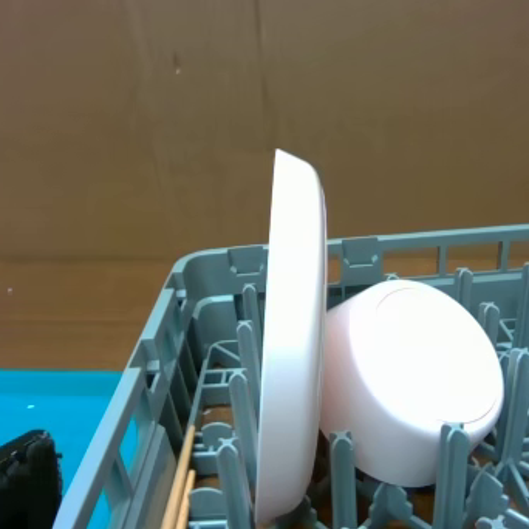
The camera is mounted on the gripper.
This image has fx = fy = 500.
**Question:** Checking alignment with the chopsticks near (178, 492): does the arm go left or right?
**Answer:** left

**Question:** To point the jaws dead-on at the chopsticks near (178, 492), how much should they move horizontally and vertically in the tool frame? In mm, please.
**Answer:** 69 left and 162 down

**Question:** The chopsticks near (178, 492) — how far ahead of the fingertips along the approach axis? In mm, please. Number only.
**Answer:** 138

